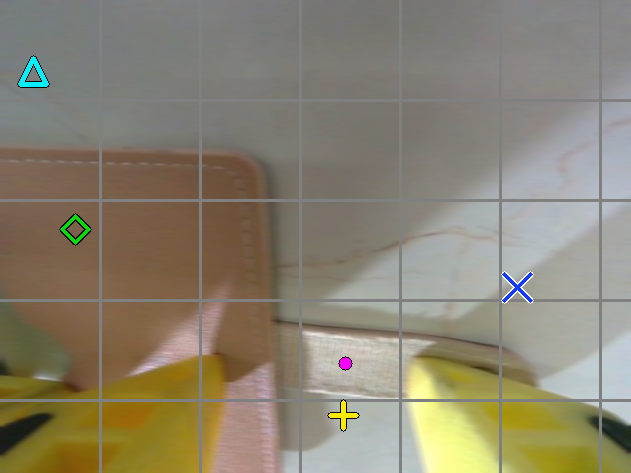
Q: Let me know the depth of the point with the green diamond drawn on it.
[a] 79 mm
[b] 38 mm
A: [a] 79 mm
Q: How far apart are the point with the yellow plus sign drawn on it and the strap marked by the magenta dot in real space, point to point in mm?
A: 20 mm
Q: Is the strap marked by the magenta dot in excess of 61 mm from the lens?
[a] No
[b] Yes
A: [b] Yes
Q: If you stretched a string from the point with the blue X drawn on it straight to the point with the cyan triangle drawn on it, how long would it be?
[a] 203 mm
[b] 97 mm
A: [b] 97 mm
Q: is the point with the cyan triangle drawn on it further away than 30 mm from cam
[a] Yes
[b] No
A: [a] Yes
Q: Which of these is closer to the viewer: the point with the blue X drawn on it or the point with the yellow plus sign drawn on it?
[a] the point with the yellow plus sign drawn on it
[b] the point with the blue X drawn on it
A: [b] the point with the blue X drawn on it
